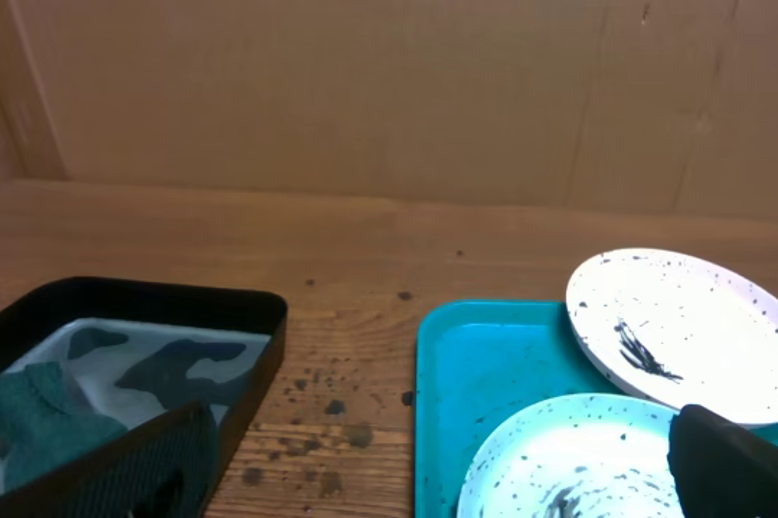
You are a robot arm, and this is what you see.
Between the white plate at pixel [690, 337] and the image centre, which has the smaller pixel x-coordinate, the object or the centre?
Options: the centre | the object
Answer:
the centre
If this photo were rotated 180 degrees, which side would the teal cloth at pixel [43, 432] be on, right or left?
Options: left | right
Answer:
right
